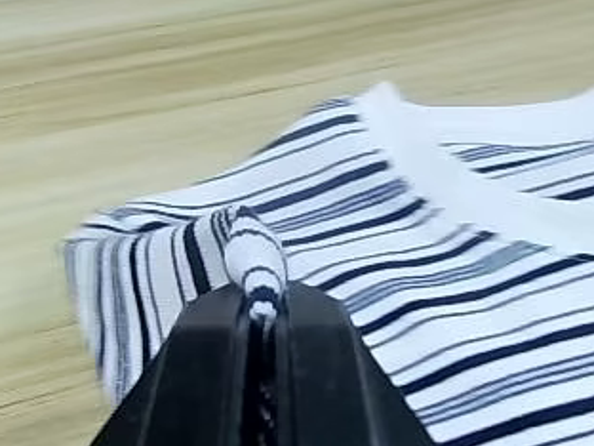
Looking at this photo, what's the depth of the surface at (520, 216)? 15.5 centimetres
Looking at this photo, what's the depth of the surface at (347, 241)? 14.9 centimetres
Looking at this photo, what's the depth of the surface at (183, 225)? 14.8 centimetres
